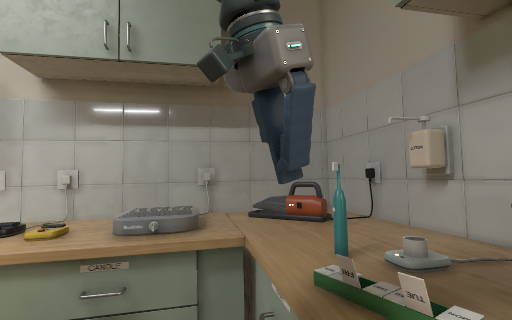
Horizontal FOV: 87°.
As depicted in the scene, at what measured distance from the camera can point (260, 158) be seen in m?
1.414

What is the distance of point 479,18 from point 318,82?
2.839 feet

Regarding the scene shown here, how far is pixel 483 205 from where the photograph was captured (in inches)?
27.00

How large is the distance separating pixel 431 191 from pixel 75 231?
1184 mm

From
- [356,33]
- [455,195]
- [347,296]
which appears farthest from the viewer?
[356,33]

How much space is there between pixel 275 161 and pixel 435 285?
342 millimetres

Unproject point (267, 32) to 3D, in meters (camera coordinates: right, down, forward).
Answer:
(0.011, -0.119, 0.252)

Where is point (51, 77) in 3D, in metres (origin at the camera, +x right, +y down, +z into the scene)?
(-0.918, -0.370, 1.213)

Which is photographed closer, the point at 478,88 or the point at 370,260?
the point at 370,260

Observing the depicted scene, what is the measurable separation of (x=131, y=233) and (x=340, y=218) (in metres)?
0.622

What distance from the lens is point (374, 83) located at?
3.605 ft

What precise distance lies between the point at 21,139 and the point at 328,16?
63.30 inches

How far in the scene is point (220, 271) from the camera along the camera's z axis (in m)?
0.818

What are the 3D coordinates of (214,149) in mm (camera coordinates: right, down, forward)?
(-210, -53, 1365)

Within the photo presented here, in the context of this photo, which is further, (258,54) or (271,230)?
(271,230)

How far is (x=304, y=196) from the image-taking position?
3.515ft

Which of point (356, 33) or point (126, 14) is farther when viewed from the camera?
point (356, 33)

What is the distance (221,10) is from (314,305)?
384 mm

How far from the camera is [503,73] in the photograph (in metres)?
0.639

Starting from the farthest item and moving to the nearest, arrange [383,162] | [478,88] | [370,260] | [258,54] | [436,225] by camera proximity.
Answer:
[383,162]
[436,225]
[478,88]
[370,260]
[258,54]

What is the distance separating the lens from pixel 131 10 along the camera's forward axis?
3.519ft

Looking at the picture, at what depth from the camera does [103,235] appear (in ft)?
2.823

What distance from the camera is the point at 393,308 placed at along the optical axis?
1.065 feet
